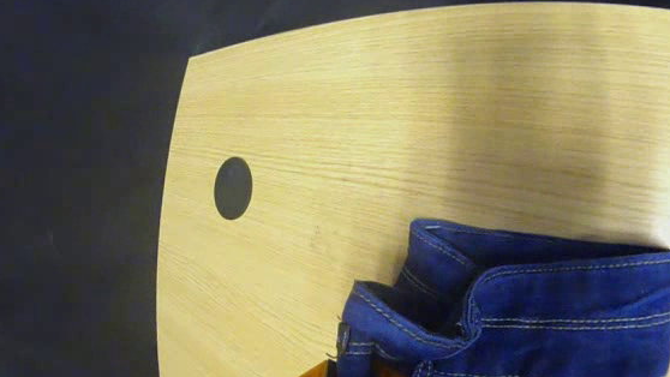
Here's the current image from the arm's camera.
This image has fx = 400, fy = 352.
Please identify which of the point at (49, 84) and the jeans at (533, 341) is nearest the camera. The jeans at (533, 341)
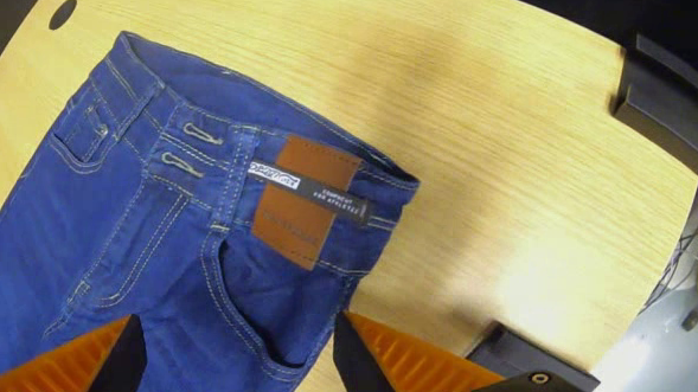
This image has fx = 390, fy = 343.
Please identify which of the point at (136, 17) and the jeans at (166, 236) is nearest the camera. The jeans at (166, 236)
